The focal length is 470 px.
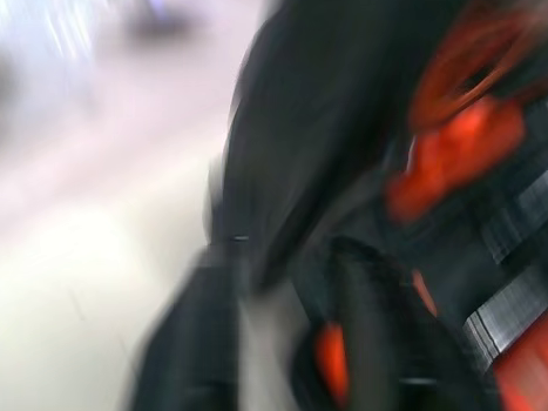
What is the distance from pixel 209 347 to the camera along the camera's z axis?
0.210 feet

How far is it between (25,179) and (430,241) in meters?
0.21

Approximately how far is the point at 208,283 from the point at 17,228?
0.19 meters

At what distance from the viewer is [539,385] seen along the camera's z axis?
0.430 ft

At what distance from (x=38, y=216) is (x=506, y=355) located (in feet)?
0.70

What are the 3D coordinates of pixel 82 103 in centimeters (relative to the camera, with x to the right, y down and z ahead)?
(-11.4, -6.1, 27.5)

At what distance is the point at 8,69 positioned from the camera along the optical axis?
23.6 centimetres

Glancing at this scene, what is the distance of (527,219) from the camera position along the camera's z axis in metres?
0.19

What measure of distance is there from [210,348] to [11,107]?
0.748 ft

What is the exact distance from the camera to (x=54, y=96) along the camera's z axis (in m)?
0.26

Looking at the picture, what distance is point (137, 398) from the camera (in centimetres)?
6.1

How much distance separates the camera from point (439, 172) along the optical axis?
0.17 metres

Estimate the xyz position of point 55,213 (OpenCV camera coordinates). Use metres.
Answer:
(-0.112, 0.004, 0.234)

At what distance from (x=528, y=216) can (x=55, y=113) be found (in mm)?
244

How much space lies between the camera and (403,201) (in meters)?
0.16

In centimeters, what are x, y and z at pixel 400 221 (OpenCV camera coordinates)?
(4.3, 0.6, 16.1)

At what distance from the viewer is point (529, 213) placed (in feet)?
0.63
